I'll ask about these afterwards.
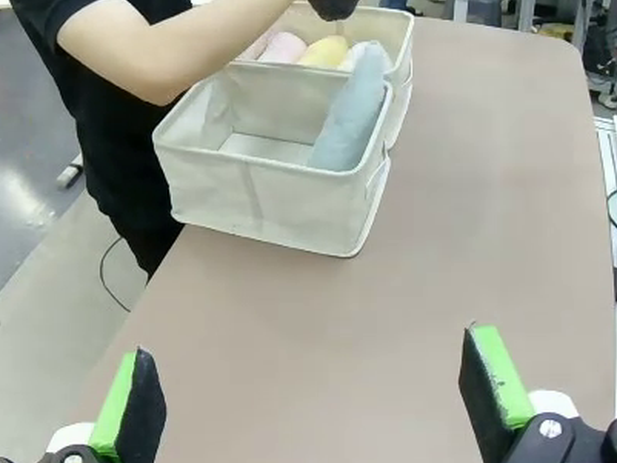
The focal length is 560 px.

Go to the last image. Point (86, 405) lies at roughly 58.1 centimetres from the camera.
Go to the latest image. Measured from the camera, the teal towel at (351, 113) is 70.5 centimetres away.
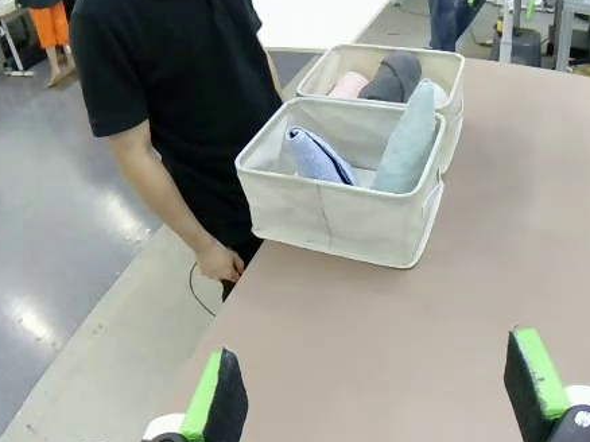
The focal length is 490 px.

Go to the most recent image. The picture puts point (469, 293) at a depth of 65.6 centimetres.
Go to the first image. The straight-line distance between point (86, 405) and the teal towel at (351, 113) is 48.3 centimetres.
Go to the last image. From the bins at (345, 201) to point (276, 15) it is 116.6 centimetres.
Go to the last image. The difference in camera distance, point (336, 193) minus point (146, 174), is -17.7 centimetres.
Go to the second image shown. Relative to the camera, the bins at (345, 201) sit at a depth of 65.9 centimetres.
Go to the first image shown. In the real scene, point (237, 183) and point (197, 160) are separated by 5.8 centimetres, point to point.
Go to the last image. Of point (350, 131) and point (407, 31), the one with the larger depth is point (407, 31).
